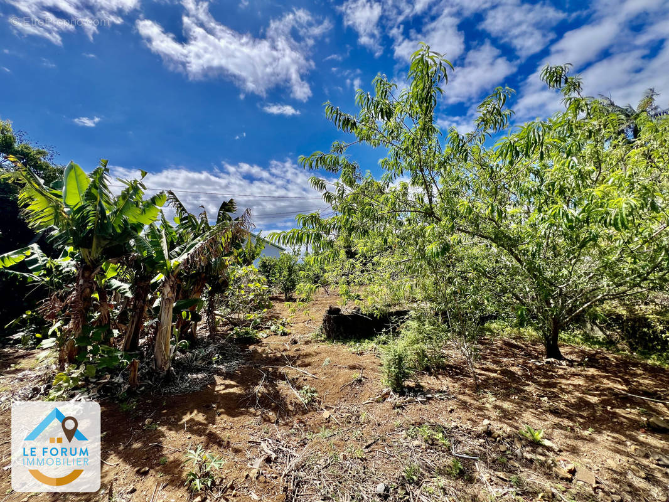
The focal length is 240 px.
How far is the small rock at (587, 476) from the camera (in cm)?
208.0
